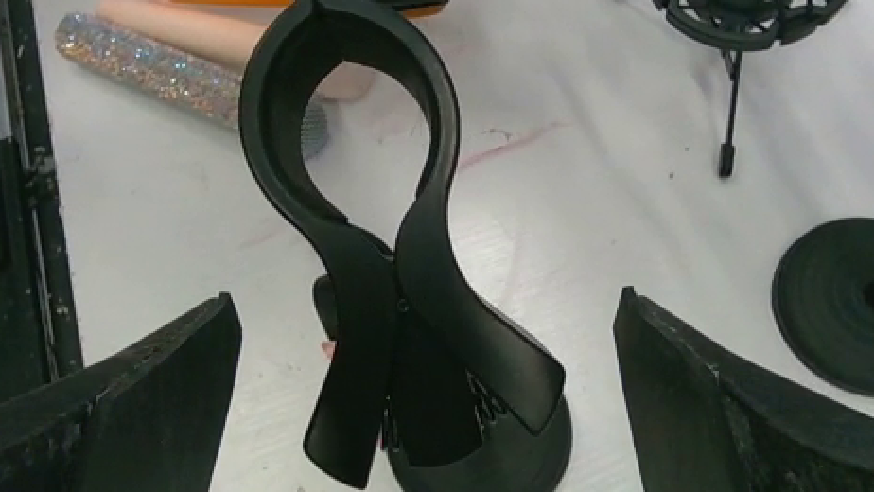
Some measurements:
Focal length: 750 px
xyz of the clip relative to the camera, in millimetres, axes x right, y down, z forward.
Answer: [-5, 30, 148]
